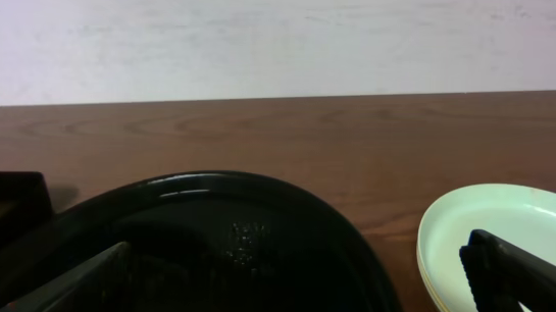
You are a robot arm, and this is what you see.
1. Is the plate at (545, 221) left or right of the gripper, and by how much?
23.1cm to the right.
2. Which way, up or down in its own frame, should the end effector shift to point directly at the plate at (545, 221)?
Down.
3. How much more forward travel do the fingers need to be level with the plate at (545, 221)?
17.3cm.
